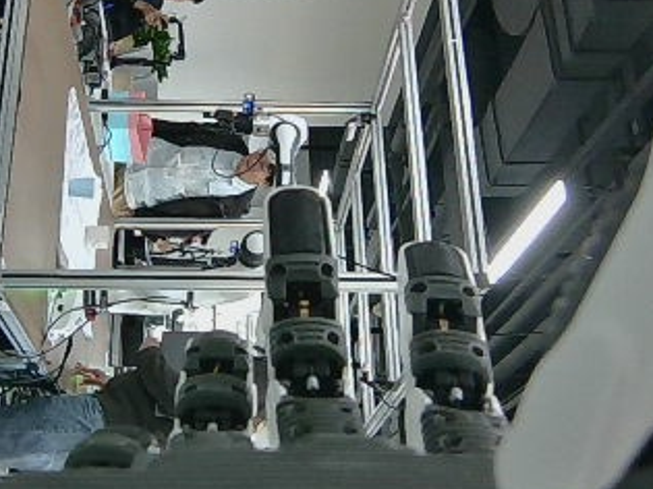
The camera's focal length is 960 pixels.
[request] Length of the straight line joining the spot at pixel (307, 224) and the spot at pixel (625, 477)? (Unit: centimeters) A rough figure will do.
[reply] Just about 20 centimeters.
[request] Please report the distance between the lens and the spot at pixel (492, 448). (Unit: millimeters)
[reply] Somewhere near 233 millimeters.
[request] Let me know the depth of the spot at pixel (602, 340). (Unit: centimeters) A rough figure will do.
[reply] 12 centimeters from the camera.
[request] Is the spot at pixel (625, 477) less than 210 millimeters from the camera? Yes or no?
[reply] Yes.
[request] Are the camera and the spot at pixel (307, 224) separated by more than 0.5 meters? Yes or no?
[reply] No.
